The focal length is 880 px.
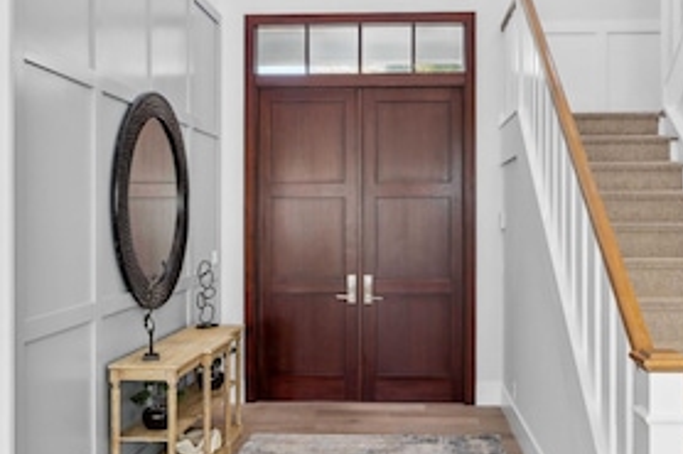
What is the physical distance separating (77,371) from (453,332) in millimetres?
3251

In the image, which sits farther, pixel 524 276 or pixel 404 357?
pixel 404 357

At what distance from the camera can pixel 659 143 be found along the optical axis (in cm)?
504

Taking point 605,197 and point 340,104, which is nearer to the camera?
point 605,197

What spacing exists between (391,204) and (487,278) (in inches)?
34.1

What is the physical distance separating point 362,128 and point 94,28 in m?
2.83

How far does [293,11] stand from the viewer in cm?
639

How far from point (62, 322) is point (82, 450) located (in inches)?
24.4

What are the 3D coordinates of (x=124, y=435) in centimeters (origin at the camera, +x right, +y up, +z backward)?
(-99, -95, -407)

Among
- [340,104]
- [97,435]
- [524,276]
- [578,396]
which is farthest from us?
[340,104]

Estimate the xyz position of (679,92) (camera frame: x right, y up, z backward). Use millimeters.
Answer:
(1950, 782, -4986)

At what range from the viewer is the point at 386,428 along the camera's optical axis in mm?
5596

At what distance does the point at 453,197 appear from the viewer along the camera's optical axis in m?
6.31

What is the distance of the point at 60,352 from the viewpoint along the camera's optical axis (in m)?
3.52

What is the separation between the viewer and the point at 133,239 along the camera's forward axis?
14.0ft

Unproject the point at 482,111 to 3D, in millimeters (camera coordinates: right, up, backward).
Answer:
(1018, 835, -6259)

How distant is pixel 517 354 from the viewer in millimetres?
5257

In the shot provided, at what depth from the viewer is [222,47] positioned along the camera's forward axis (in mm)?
6376

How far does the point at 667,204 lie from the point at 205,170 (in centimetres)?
292

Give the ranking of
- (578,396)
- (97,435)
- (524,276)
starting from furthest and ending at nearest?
(524,276) > (97,435) > (578,396)

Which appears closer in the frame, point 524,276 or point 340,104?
point 524,276

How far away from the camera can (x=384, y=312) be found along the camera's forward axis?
251 inches

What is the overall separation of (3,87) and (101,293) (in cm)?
122
